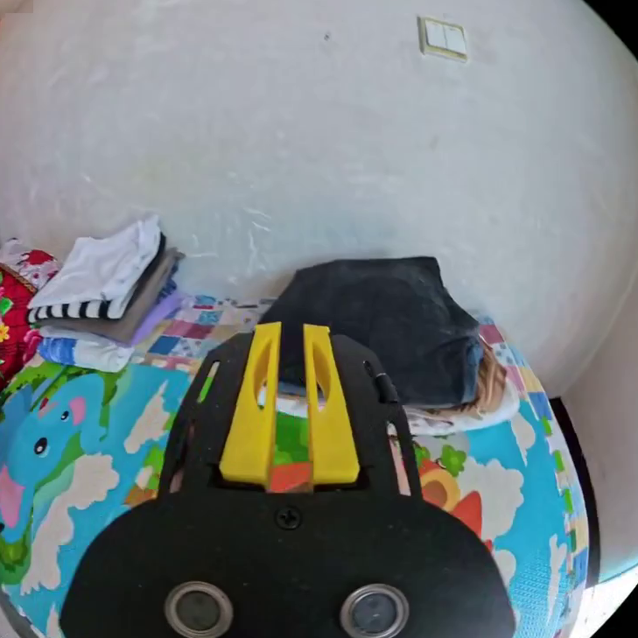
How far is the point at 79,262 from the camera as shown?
67.6 cm

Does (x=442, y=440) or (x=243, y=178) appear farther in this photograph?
(x=243, y=178)

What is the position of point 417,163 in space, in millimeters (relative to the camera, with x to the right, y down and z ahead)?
(325, -485, 663)

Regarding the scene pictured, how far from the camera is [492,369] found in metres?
0.544

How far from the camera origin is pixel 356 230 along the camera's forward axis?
2.691 feet

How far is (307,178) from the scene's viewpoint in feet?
2.363

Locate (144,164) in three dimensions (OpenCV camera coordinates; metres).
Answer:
(-0.627, -0.591, 0.663)

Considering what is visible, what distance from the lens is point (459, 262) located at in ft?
2.815

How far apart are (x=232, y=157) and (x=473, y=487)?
3.694ft

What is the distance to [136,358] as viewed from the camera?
719mm

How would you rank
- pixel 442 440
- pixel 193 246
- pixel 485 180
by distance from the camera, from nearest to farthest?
pixel 442 440
pixel 485 180
pixel 193 246

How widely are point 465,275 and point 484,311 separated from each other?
0.226 metres

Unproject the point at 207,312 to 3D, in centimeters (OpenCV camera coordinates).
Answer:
(-46.9, -2.8, 96.8)

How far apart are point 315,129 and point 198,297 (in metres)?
0.832

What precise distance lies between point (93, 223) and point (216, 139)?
2.456ft

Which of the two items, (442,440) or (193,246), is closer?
(442,440)

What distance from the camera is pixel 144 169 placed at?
2.206 feet

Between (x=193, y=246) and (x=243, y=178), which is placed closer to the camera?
(x=243, y=178)

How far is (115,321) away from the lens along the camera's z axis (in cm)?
60.5

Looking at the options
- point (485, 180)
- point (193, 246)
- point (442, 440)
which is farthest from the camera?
point (193, 246)

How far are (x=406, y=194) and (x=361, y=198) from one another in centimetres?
15.2

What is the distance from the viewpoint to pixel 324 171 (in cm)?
70.3

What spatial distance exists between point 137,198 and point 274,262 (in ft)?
2.069
